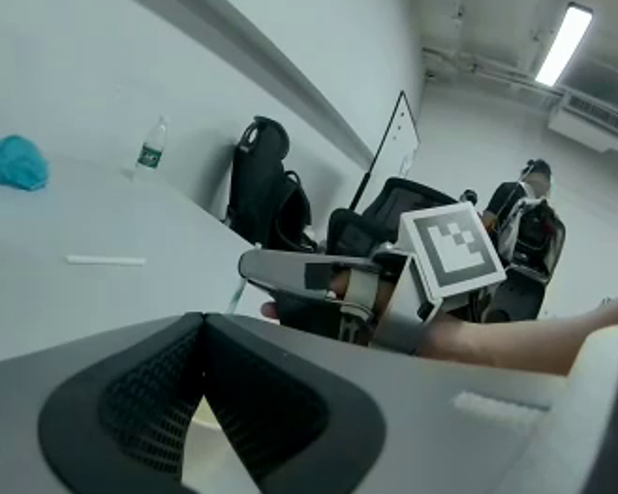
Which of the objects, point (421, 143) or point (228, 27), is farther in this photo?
point (421, 143)

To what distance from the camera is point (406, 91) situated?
317.0 cm

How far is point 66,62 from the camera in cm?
52.5

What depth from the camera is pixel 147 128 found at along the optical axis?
91.6 centimetres

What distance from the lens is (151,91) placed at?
33.18 inches

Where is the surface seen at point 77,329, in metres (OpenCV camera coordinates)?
(-0.224, 0.100, 0.228)

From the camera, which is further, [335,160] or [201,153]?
[335,160]

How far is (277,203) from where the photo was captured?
122.1cm

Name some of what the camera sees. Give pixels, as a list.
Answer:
- cup [220,470]

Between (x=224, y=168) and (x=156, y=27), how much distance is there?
81.1cm

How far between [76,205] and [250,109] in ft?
3.89

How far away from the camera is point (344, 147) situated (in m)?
2.70

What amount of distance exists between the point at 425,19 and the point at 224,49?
2846mm

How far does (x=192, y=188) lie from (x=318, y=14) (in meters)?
1.17

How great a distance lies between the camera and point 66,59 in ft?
1.70

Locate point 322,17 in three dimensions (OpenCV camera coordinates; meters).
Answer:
(0.166, -1.214, 1.291)

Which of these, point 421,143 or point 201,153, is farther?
point 421,143

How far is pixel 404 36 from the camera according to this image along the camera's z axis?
2.50m
